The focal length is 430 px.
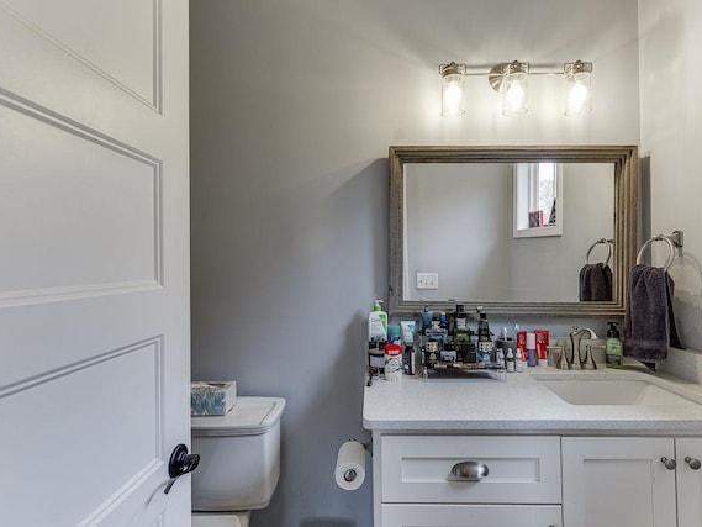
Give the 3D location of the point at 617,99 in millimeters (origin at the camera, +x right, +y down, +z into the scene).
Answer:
(1066, -657, 1740)

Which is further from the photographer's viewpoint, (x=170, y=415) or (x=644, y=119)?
(x=644, y=119)

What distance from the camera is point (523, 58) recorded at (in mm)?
1751

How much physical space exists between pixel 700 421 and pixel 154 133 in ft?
4.93

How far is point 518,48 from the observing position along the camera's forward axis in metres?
1.75

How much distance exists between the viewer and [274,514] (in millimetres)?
1711

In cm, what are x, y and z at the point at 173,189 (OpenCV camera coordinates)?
(-37, -15, 88)

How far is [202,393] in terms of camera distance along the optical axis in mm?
1521

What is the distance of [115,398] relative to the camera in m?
0.68

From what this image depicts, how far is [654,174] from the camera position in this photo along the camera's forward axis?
1681 mm

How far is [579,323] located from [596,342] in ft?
0.30

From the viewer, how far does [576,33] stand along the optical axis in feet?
5.73

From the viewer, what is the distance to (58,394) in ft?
1.83

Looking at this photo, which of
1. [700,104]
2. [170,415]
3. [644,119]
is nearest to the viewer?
[170,415]

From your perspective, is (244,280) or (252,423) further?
(244,280)

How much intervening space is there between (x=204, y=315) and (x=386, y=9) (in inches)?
57.3

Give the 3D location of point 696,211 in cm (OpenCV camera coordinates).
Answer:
(116, -17, 147)

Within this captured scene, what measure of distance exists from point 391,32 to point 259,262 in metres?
1.08

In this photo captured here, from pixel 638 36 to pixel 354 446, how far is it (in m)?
1.93

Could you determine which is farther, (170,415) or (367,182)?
(367,182)

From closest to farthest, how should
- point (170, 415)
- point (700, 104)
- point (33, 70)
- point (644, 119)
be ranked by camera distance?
1. point (33, 70)
2. point (170, 415)
3. point (700, 104)
4. point (644, 119)

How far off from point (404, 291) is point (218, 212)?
0.82 meters

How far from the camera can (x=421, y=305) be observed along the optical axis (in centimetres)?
171
